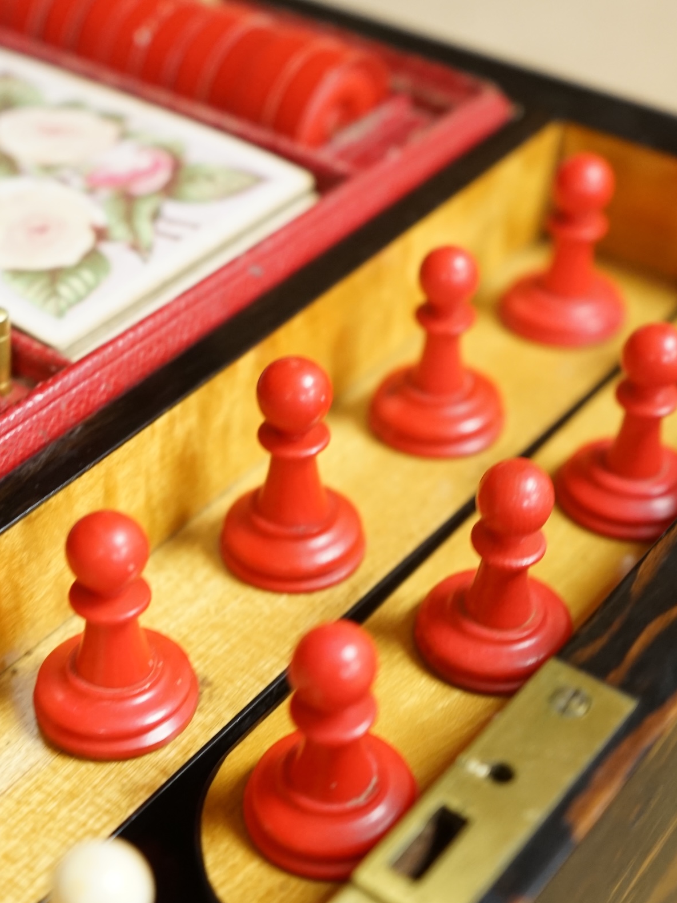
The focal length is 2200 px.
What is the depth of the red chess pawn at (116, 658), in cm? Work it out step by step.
Edges: (130, 516), (78, 757)
True size ≈ 3.5 cm
Apparent size = √((130 − 78)² + (757 − 516)²) = 247 px
Distance = focal length × true size ÷ apparent size = 2200 × 3.5 ÷ 247 = 31.2 cm
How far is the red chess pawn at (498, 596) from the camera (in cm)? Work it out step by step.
Edges: (549, 475), (448, 681)
True size ≈ 3.4 cm
Apparent size = √((549 − 448)² + (681 − 475)²) = 229 px
Distance = focal length × true size ÷ apparent size = 2200 × 3.4 ÷ 229 = 32.7 cm
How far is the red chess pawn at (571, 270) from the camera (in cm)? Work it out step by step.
Edges: (607, 161), (528, 339)
True size ≈ 3.5 cm
Apparent size = √((607 − 528)² + (339 − 161)²) = 195 px
Distance = focal length × true size ÷ apparent size = 2200 × 3.5 ÷ 195 = 39.5 cm
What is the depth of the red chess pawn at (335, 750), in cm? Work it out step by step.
Edges: (366, 632), (282, 868)
True size ≈ 3.4 cm
Apparent size = √((366 − 282)² + (868 − 632)²) = 251 px
Distance = focal length × true size ÷ apparent size = 2200 × 3.4 ÷ 251 = 29.8 cm
